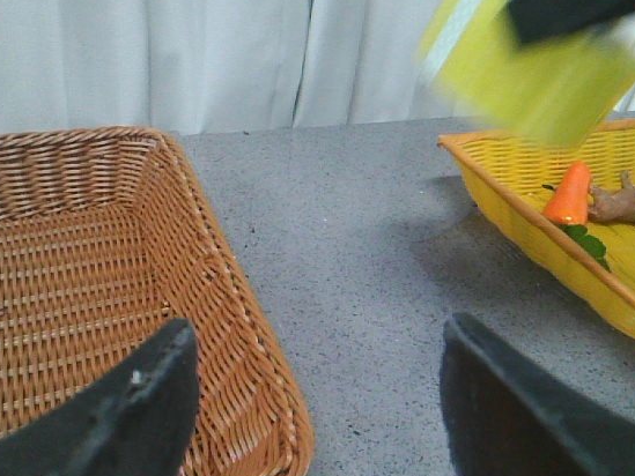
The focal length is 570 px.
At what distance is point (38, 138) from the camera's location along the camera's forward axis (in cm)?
43.2

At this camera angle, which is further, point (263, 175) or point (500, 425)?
point (263, 175)

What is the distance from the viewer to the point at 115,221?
449mm

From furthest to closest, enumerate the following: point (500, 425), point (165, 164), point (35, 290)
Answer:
point (165, 164) > point (35, 290) > point (500, 425)

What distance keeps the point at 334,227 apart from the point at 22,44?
1.047ft

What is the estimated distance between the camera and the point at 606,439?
0.07m

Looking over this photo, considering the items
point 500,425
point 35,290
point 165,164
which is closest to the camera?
point 500,425

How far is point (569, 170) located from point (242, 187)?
33.3 cm

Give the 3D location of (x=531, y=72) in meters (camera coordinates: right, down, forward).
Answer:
(0.097, -0.076, 0.259)

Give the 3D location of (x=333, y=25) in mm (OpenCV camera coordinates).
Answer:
(17, -227, 606)

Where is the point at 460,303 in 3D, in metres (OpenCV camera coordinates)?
(0.115, 0.052, 0.461)

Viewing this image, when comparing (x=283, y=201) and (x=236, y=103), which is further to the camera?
(x=236, y=103)

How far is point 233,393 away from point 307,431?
5.9 cm

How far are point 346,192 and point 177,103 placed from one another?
0.678 feet

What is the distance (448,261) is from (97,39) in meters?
0.38

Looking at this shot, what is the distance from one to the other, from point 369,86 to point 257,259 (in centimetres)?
32.8

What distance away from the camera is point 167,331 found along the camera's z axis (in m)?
0.10

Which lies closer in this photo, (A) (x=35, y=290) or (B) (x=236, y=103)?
(A) (x=35, y=290)

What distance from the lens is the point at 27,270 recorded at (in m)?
0.40

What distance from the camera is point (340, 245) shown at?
0.50 meters

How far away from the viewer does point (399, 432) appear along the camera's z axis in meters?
0.35

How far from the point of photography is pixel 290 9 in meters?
0.57

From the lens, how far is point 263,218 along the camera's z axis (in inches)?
20.32
